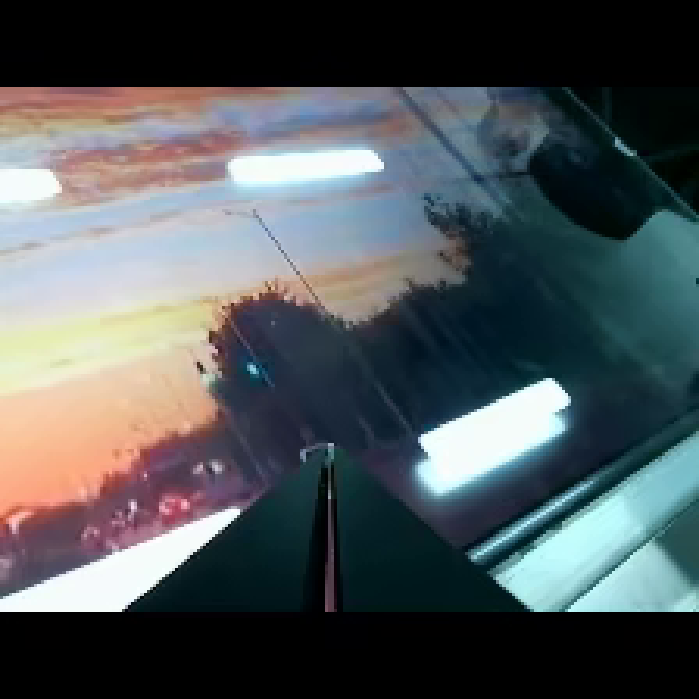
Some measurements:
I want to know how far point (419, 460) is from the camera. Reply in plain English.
51.8 cm.
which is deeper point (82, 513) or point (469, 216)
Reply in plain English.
Point (469, 216).
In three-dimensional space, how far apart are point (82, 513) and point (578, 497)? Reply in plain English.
That's roughly 37.0 cm.
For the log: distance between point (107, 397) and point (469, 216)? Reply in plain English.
My estimate is 45.3 cm.
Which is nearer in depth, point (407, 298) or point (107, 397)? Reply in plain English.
Should be point (107, 397).
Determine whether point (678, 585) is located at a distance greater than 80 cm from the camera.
No
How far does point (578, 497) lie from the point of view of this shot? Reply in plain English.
Maybe 57.2 cm.
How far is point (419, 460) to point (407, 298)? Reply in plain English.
Best guess: 16.1 cm.
